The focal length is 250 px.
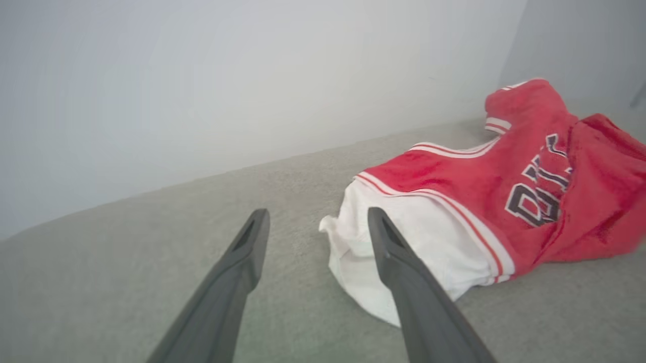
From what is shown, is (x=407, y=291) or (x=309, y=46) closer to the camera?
(x=407, y=291)

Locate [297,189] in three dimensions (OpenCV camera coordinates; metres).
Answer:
(-0.027, 0.016, 0.277)

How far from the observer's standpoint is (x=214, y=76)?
1.111ft

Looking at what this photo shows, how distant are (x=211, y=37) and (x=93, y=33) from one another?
4.98 inches

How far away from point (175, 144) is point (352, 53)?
31.0 centimetres

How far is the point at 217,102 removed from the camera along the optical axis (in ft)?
1.176

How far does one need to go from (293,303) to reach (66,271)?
0.729 ft

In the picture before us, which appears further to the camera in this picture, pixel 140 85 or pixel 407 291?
pixel 140 85

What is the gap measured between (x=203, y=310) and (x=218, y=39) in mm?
349

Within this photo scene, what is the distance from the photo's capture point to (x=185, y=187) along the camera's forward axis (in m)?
0.303

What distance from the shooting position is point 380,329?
0.158 metres

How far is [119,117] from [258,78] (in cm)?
19.1

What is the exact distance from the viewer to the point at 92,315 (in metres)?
0.181

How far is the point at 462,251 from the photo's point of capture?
0.158 m

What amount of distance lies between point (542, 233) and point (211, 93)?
39.1 cm

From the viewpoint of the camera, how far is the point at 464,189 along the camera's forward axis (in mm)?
205

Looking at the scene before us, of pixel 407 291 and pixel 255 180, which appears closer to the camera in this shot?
pixel 407 291

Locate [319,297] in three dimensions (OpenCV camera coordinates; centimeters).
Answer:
(-0.2, 8.8, 17.7)

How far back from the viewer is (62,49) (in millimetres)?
259

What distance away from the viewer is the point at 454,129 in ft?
1.170

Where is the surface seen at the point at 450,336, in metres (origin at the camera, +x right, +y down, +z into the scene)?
(0.029, 0.036, 0.055)

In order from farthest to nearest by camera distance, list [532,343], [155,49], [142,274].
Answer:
[155,49] → [142,274] → [532,343]

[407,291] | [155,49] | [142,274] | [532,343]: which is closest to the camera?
[407,291]
